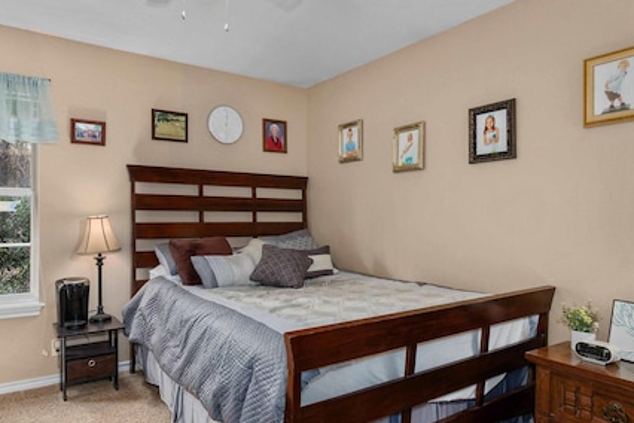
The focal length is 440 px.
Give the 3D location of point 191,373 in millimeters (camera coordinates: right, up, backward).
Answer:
(-645, -825, -2181)

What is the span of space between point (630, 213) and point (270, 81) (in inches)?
124

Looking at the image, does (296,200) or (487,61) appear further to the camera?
(296,200)

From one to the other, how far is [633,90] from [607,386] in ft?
4.75

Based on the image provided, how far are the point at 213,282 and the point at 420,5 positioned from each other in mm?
2263

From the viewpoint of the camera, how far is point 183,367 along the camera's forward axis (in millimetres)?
2277

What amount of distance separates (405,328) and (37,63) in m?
3.17

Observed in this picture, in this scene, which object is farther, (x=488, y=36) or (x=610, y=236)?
(x=488, y=36)

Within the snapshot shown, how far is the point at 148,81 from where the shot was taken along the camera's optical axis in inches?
143

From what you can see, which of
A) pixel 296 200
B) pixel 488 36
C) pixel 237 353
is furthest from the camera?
pixel 296 200

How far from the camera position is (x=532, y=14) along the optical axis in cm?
274

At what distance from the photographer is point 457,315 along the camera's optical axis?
6.71 ft

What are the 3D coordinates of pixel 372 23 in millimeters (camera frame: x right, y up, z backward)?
(375, 1291, -3073)

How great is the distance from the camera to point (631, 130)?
91.3 inches

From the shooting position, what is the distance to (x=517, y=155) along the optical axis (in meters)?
2.81

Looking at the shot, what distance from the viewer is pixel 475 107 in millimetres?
3038

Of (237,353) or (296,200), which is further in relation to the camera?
(296,200)

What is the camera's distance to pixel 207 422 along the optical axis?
2176 millimetres

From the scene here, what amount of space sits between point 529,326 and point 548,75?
1467mm

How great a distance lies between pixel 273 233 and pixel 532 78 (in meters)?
2.49

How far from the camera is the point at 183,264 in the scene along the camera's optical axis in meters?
3.11

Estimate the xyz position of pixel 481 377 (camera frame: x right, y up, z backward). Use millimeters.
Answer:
(812, -828, -2206)

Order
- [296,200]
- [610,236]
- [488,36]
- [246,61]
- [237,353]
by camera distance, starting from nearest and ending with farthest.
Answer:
1. [237,353]
2. [610,236]
3. [488,36]
4. [246,61]
5. [296,200]
